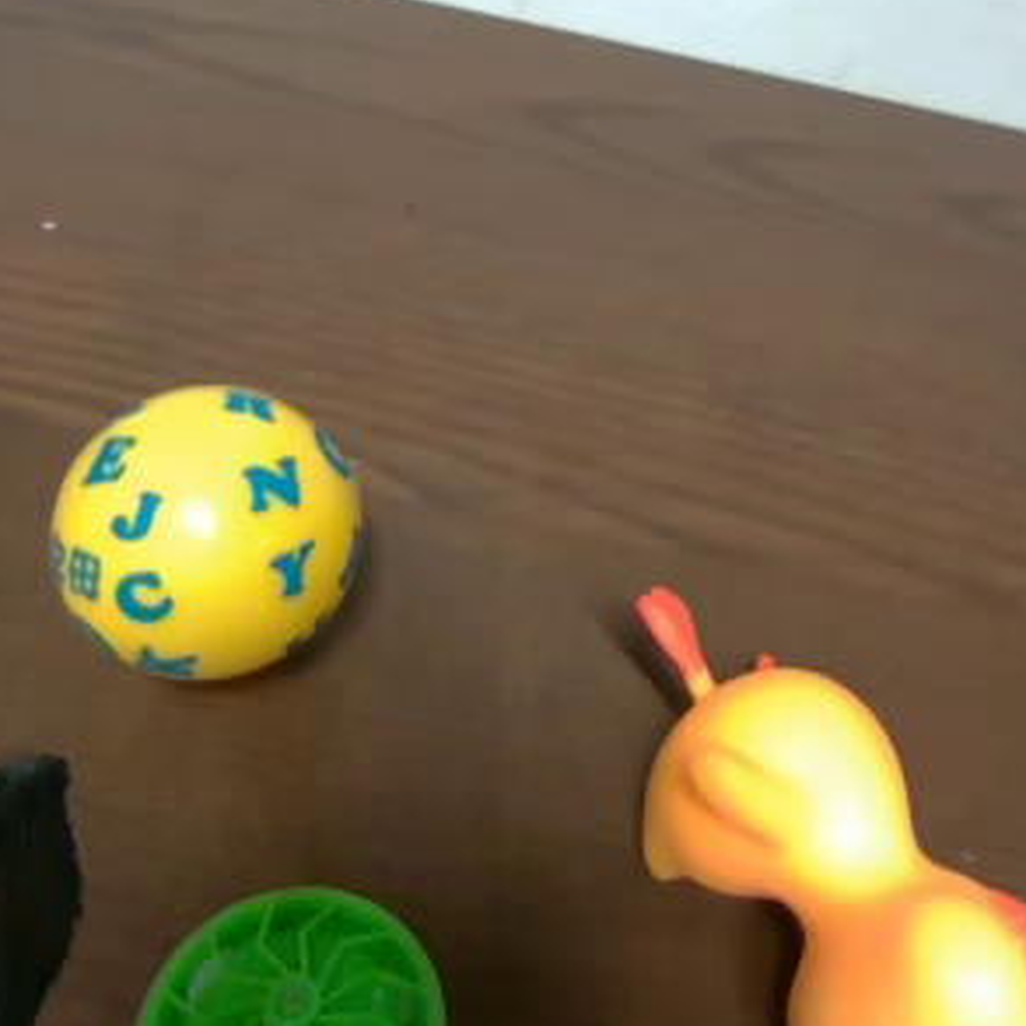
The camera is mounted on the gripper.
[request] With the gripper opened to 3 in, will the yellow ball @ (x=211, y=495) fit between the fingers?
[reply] Yes.
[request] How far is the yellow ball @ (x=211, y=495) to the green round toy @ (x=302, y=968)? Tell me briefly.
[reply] It comes to 3.6 in.
